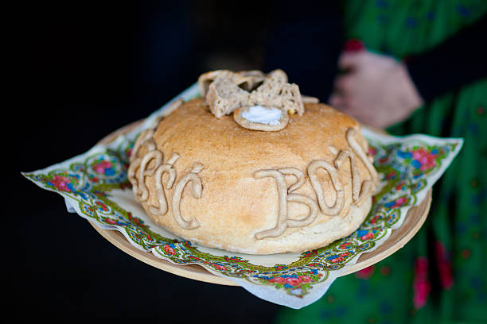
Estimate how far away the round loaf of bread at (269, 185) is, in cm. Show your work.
Opposite edges: (128, 173), (378, 182)
Real size ~ 27.4 cm
Apparent size = sqrt((378 - 128)**2 + (182 - 173)**2) = 250 px
Focal length ~ 690 px
Distance from the camera = focal length * real size / apparent size = 690 * 27.4 / 250 = 75.6 cm
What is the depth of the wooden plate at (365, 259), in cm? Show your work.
Opposite edges: (98, 142), (424, 221)
Real size ~ 35.0 cm
Apparent size = sqrt((424 - 98)**2 + (221 - 142)**2) = 335 px
Distance from the camera = focal length * real size / apparent size = 690 * 35.0 / 335 = 72.1 cm
